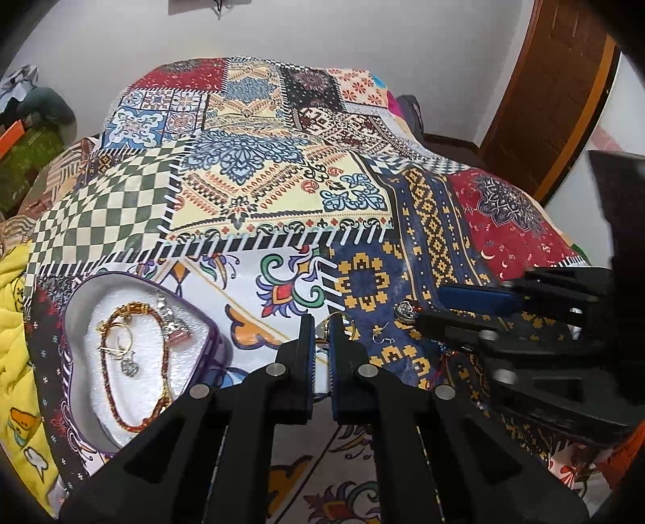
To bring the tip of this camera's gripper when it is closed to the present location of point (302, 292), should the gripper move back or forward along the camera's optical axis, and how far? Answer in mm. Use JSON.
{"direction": "forward", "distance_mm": 30}

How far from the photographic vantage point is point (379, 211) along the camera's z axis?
7.31 inches

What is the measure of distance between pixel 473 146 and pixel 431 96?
72.8 centimetres

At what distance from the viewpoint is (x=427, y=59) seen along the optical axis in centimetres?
108.8

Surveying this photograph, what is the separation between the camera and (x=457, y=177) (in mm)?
273

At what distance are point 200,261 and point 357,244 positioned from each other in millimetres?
110

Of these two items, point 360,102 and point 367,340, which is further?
point 360,102

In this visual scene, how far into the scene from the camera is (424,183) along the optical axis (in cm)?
21.8

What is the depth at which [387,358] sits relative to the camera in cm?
14.0

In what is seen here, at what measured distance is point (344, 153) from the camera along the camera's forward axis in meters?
0.242

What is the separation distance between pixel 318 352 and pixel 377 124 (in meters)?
0.534

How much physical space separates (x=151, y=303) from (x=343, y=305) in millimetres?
120

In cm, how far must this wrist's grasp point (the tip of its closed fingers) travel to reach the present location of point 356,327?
3.4

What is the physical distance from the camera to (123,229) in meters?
0.148

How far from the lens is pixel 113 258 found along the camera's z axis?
13.4cm

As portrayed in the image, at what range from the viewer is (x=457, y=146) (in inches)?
69.47

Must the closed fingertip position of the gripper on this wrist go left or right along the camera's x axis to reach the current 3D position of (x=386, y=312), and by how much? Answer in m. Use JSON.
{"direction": "right", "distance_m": 0.044}

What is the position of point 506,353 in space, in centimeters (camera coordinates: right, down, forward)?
(8.0, 4.1, 8.0)

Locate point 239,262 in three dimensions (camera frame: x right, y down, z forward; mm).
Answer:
(-56, 2, 159)

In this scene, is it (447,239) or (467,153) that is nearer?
(447,239)

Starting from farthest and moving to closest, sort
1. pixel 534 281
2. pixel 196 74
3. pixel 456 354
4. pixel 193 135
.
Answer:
pixel 196 74, pixel 193 135, pixel 456 354, pixel 534 281

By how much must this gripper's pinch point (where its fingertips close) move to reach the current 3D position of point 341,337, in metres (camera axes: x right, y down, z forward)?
(0.008, -0.002, -0.028)

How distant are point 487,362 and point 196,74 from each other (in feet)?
2.315

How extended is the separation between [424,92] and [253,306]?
5.926 feet

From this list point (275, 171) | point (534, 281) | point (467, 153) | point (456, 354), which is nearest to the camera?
point (534, 281)

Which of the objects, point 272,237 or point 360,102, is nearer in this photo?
point 272,237

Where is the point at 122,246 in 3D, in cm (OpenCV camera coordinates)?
(-15.2, -1.0, 14.1)
